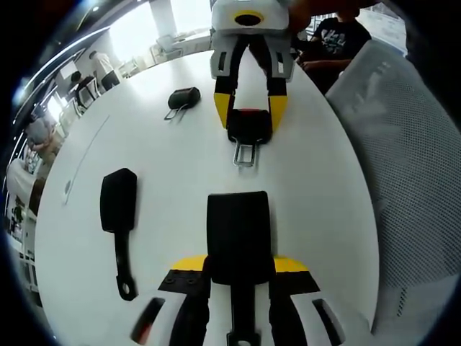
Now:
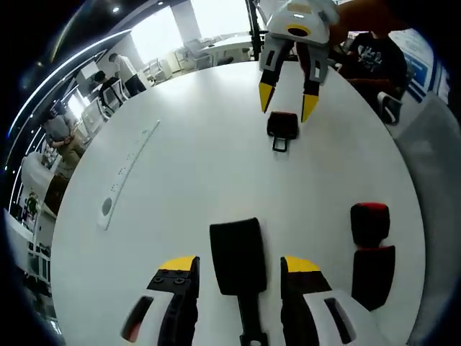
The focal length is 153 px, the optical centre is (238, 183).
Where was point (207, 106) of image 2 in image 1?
[140, 99]
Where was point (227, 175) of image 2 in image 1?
[129, 149]
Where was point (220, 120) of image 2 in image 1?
[141, 109]
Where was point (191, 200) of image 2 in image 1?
[107, 170]
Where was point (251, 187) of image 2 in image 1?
[139, 154]
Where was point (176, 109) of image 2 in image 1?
[120, 106]
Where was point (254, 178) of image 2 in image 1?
[143, 148]
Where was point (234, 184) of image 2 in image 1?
[130, 155]
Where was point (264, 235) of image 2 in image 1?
[136, 188]
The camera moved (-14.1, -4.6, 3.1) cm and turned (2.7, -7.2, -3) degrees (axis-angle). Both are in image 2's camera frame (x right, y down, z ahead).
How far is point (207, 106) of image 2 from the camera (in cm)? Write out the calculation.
Match in image 1: (140, 99)
Lens distortion: too large to triangulate
Estimated depth ≈ 30.9 cm
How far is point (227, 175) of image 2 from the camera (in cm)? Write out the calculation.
Match in image 1: (129, 149)
Lens distortion: too large to triangulate
Estimated depth ≈ 20.2 cm
